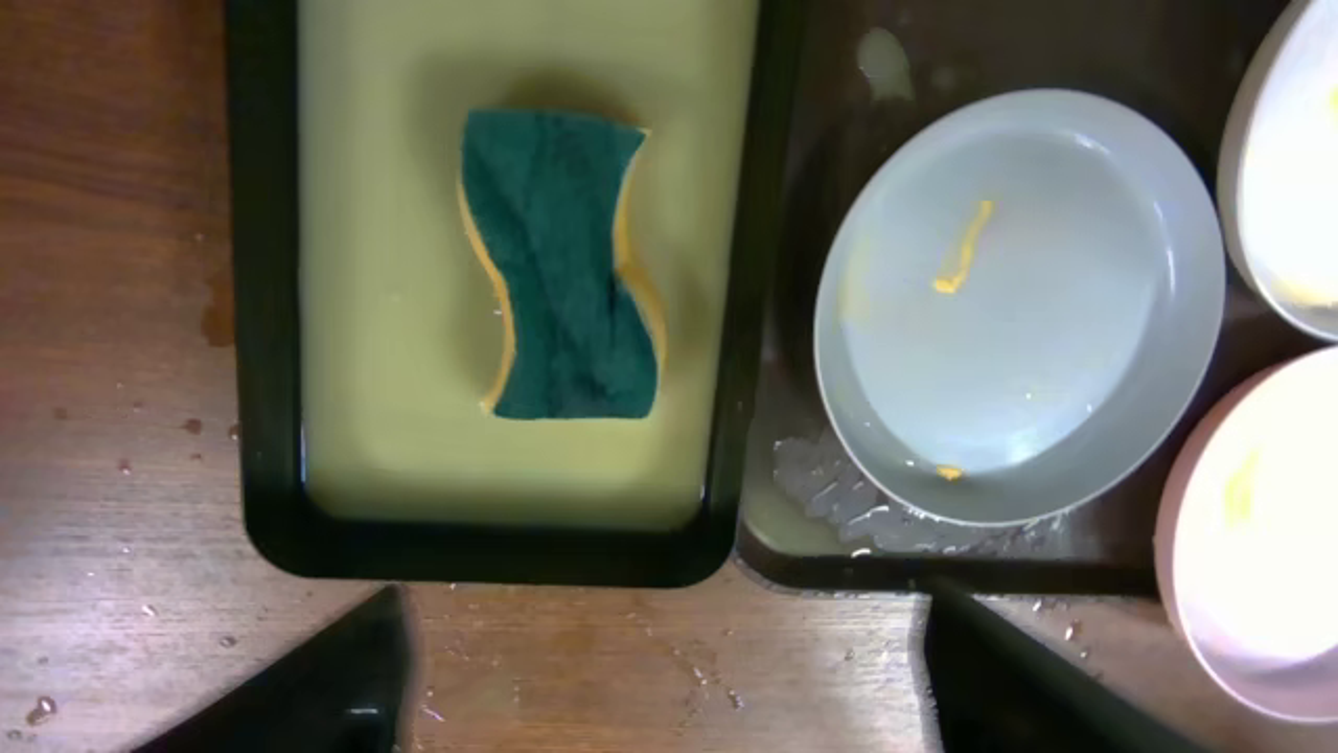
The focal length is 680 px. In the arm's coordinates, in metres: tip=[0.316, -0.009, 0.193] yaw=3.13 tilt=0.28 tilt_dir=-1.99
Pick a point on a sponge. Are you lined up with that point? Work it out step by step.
Sponge: at (546, 160)
Spot straight below the gripper: (615, 376)
Error right in the picture: about -0.025 m
Error up in the picture: about 0.080 m
Picture right, in the arm's axes = (cos(yaw), sin(yaw)) = (cos(3.13), sin(3.13)) = (-1.000, 0.012)
Picture up, in the arm's axes = (-sin(yaw), cos(yaw)) = (-0.012, -1.000)
Move = error right * picture right + error up * picture up = -0.025 * (-1.000, 0.012) + 0.080 * (-0.012, -1.000) = (0.024, -0.080) m
Goal = tip + move = (0.316, -0.009) + (0.024, -0.080) = (0.340, -0.089) m
Distance to move = sqrt(0.024^2 + (-0.080)^2) = 0.084 m
Lined up (within 0.02 m)? 0.084 >= 0.02, so no
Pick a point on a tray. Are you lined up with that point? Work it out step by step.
Tray: at (1150, 53)
Spot straight below the gripper: (615, 376)
Error right in the picture: about 0.234 m
Error up in the picture: about 0.136 m
Picture right, in the arm's axes = (cos(yaw), sin(yaw)) = (cos(3.13), sin(3.13)) = (-1.000, 0.012)
Picture up, in the arm's axes = (-sin(yaw), cos(yaw)) = (-0.012, -1.000)
Move = error right * picture right + error up * picture up = 0.234 * (-1.000, 0.012) + 0.136 * (-0.012, -1.000) = (-0.236, -0.133) m
Goal = tip + move = (0.316, -0.009) + (-0.236, -0.133) = (0.080, -0.142) m
Distance to move = sqrt((-0.236)^2 + (-0.133)^2) = 0.271 m
Lined up (within 0.02 m)? 0.271 >= 0.02, so no
